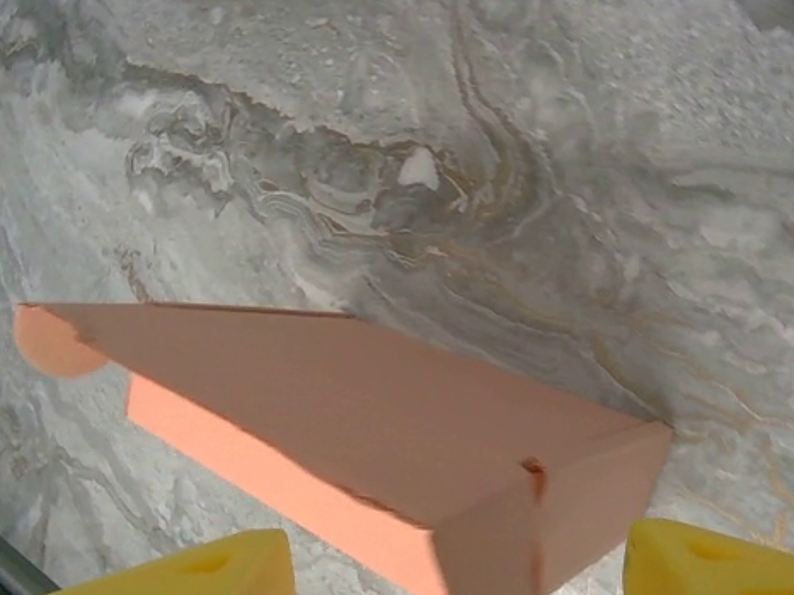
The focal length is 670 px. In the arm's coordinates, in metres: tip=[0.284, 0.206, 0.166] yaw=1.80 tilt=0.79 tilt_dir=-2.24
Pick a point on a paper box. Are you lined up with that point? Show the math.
Paper box: at (476, 483)
Going straight down, the gripper lands at: (703, 462)
Error right in the picture ≈ -0.017 m
Error up in the picture ≈ 0.006 m (as if seen from straight overhead; perspective puts the point's pixel below the landing spot)
Picture right, in the arm's axes = (cos(yaw), sin(yaw)) = (cos(1.80), sin(1.80)) = (-0.227, 0.974)
Picture up, in the arm's axes = (-sin(yaw), cos(yaw)) = (-0.974, -0.227)
Move = error right × picture right + error up × picture up = -0.017 × (-0.227, 0.974) + 0.006 × (-0.974, -0.227) = (-0.002, -0.018) m
Goal = tip + move = (0.284, 0.206) + (-0.002, -0.018) = (0.282, 0.188) m
Distance to move = √((-0.002)² + (-0.018)²) = 0.018 m
Lined up (within 0.02 m)? 0.018 < 0.02, so yes
